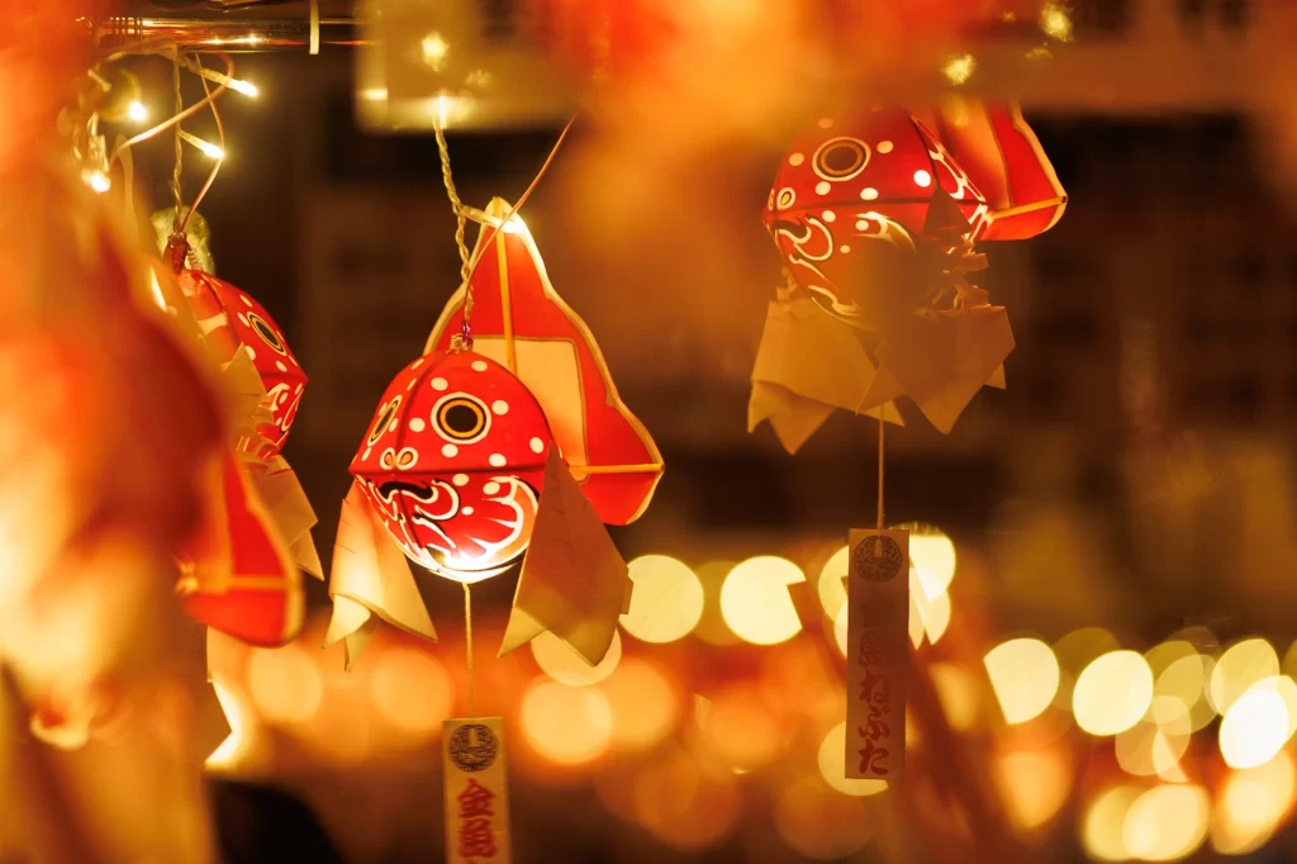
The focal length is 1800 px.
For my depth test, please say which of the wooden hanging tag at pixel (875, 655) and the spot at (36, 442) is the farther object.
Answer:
The wooden hanging tag at pixel (875, 655).
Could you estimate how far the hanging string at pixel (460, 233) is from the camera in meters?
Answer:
0.959 m.
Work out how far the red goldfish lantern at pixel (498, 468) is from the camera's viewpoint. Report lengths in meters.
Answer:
0.885 m.
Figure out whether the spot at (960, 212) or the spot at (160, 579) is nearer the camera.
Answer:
The spot at (160, 579).
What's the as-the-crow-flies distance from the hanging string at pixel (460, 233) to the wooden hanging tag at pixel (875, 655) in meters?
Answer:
0.323 m.
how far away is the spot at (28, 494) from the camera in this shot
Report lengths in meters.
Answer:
0.651 m.
